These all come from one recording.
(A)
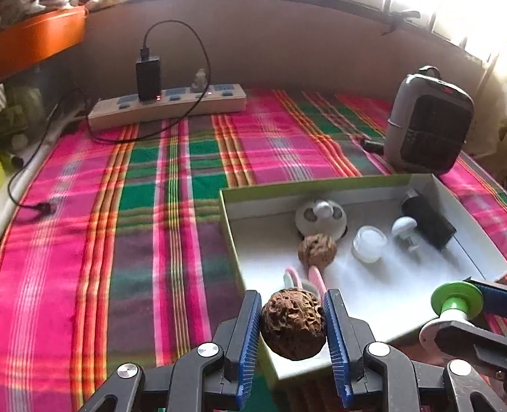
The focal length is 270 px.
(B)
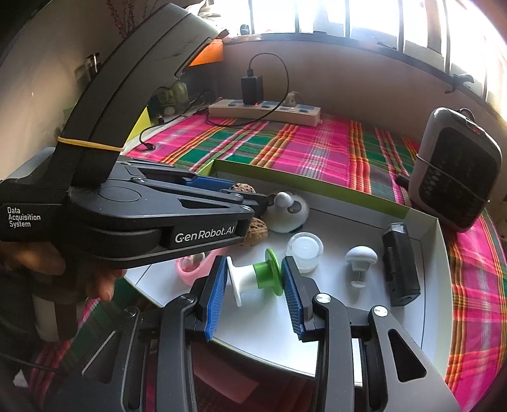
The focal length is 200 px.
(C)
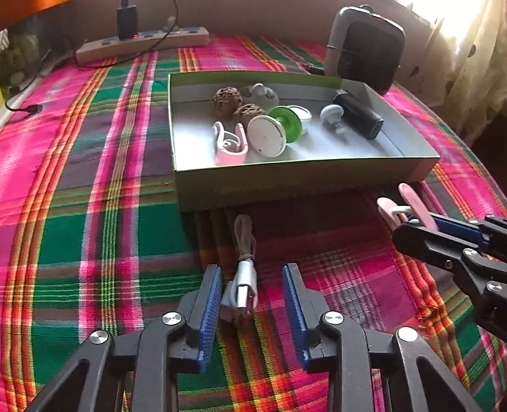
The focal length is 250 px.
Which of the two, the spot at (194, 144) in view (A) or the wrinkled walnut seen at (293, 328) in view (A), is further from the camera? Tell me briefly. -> That would be the spot at (194, 144) in view (A).
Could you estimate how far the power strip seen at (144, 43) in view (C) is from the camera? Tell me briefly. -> Looks like 33.6 cm.
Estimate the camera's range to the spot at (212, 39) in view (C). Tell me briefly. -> That's 42.7 cm.
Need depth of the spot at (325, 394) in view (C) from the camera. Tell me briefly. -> Its depth is about 9.5 cm.
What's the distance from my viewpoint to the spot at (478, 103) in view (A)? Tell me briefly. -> It's roughly 57.2 cm from the lens.
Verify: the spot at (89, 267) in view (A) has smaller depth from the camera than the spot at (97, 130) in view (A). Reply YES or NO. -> YES
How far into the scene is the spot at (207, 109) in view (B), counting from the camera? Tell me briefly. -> About 47.8 cm.
